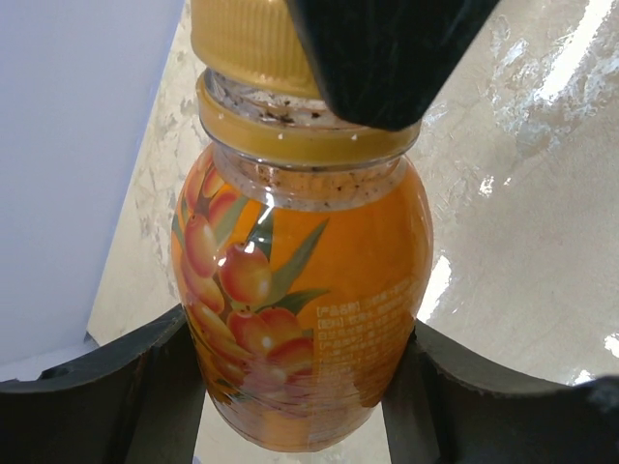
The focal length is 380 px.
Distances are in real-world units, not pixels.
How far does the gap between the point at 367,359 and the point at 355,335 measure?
0.011 metres

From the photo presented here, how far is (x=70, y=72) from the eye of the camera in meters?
0.414

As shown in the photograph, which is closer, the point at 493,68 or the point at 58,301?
the point at 493,68

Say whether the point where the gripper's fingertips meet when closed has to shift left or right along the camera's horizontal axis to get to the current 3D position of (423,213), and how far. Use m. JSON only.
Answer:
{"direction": "right", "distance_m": 0.031}

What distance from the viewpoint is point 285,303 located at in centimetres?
6.6

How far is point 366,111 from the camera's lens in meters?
0.047

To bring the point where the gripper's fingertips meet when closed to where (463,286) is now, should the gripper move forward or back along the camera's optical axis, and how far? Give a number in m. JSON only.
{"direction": "forward", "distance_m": 0.166}

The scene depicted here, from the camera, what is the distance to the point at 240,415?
101 mm

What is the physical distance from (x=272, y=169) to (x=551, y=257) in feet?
0.950

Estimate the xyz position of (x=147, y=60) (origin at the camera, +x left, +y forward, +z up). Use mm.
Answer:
(213, 472, 221)

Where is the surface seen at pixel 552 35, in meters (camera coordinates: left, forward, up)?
(-0.176, 0.277, 0.149)

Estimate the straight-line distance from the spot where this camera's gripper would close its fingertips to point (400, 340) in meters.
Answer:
0.068

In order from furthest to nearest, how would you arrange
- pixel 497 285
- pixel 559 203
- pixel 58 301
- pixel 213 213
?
pixel 58 301 → pixel 497 285 → pixel 559 203 → pixel 213 213

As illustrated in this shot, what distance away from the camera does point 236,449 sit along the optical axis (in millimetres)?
448

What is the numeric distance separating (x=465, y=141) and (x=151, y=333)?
0.947ft

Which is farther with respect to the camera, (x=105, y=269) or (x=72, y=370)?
(x=105, y=269)

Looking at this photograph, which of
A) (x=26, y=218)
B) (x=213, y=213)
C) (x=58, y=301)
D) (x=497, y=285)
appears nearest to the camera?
(x=213, y=213)

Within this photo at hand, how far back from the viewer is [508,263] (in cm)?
29.7

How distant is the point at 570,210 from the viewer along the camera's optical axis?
27.5 cm

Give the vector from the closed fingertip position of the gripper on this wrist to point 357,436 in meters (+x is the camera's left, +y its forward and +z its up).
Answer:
(-0.049, 0.220, -0.174)

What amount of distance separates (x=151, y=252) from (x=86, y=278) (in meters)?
0.137

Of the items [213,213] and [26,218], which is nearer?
[213,213]

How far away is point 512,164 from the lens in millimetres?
293

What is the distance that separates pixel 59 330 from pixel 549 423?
684mm

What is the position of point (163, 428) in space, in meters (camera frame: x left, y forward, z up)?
(0.038, 0.092, -0.048)

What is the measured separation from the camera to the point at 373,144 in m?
0.060

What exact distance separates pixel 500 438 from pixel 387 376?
4.7cm
